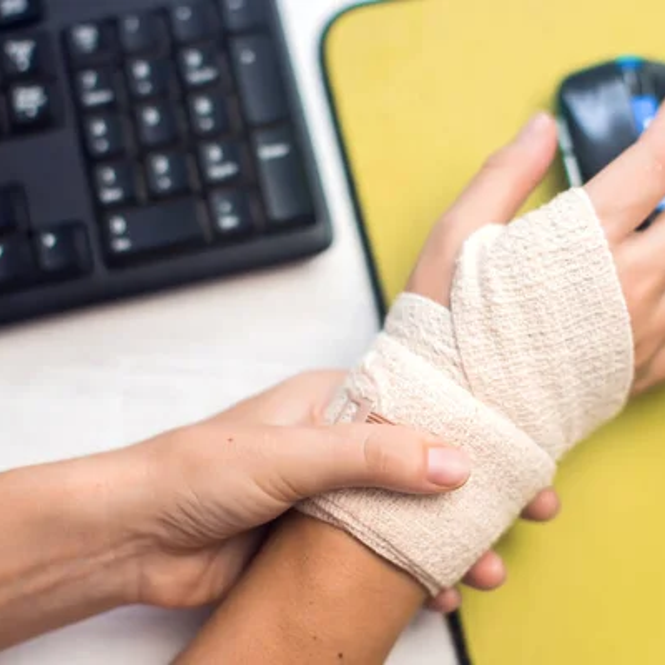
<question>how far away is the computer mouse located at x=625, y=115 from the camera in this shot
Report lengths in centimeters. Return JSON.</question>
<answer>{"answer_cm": 46.4}</answer>
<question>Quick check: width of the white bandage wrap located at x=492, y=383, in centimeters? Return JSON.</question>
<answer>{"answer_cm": 7.4}</answer>
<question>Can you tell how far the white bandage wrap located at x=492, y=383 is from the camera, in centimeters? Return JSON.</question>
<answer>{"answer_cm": 41.6}</answer>
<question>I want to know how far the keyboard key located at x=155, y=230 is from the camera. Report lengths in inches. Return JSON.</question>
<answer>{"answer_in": 17.6}</answer>
